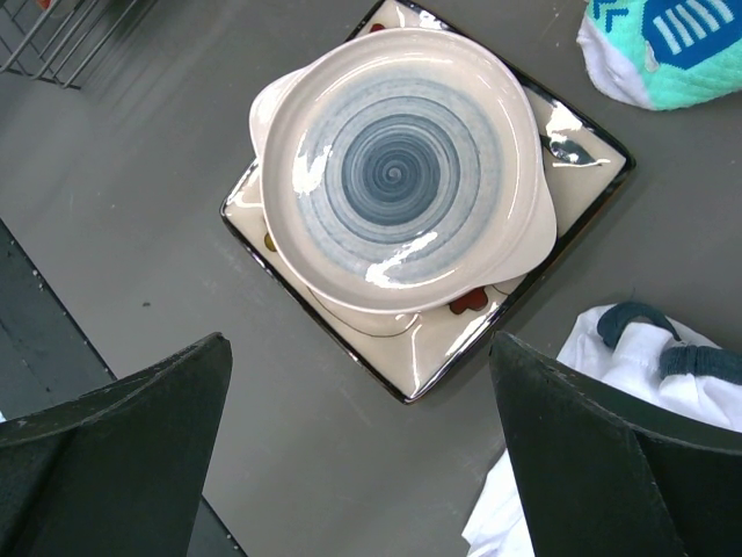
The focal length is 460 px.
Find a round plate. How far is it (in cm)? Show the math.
Position in the image: (400, 161)
Opposite edges: (395, 30), (406, 311)
Apparent size = sqrt((406 - 395)^2 + (311 - 30)^2) = 281 px
True size: about 18.5 cm
Depth = focal length * true size / apparent size = 460 * 18.5 / 281 = 30.3 cm
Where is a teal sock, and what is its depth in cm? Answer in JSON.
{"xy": [657, 55], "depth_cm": 25.4}
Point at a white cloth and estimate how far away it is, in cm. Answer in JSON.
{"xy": [495, 533], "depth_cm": 27.1}
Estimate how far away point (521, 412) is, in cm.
12.0
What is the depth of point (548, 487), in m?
0.103
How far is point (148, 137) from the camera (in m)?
0.400
